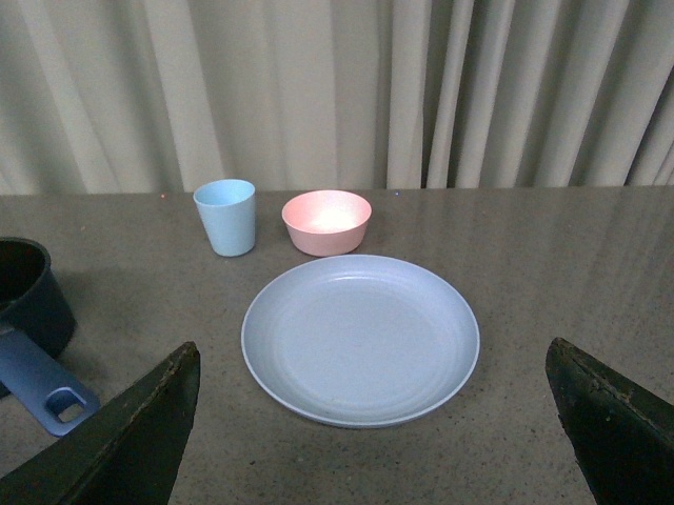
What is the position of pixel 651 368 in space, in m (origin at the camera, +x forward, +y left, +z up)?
(0.389, -0.294, -0.104)

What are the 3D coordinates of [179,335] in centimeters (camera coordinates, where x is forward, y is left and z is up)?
(43.1, 16.3, -8.0)

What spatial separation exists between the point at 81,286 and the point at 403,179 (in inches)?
19.61

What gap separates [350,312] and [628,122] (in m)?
0.55

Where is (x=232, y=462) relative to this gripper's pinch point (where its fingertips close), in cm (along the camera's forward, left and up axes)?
(21.6, 8.8, -13.3)

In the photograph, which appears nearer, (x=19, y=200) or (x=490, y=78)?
(x=490, y=78)

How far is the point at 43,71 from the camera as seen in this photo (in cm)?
60.2

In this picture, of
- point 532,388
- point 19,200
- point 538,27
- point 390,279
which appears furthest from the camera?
point 19,200

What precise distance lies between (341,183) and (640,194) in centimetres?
50.5

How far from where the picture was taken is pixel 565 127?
26.45 inches

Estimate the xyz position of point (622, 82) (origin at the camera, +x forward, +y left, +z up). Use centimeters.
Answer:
(62.9, -43.3, 26.5)

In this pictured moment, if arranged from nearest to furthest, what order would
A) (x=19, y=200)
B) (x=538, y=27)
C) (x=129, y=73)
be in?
(x=538, y=27) → (x=129, y=73) → (x=19, y=200)

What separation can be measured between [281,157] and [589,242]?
0.49 m

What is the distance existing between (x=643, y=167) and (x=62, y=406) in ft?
2.79

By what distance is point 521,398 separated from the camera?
0.36 m

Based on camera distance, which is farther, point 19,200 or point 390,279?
point 19,200

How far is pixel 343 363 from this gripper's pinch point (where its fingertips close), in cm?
29.7

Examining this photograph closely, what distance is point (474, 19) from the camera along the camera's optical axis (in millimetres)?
578

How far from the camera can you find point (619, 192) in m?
0.71

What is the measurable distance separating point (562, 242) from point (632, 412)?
0.57 meters

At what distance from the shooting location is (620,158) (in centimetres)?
68.0

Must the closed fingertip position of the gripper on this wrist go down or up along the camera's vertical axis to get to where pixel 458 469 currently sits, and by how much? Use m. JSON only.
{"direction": "down", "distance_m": 0.135}

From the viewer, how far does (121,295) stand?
48.9 centimetres

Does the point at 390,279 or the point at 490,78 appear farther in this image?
the point at 490,78

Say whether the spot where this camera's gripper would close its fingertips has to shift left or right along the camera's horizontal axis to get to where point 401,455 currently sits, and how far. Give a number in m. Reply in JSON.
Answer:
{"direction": "right", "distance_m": 0.041}

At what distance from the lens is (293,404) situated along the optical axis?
340 millimetres

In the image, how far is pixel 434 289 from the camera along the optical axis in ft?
1.47
